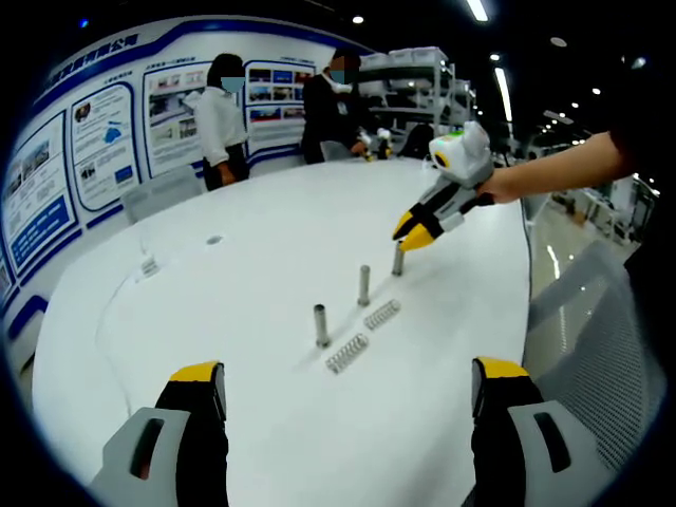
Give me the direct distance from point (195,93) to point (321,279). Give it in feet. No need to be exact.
7
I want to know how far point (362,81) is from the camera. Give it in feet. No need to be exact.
8
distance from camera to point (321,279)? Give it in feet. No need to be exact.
1
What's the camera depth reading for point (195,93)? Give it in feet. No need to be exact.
4
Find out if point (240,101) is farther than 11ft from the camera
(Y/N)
N
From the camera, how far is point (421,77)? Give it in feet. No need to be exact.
6
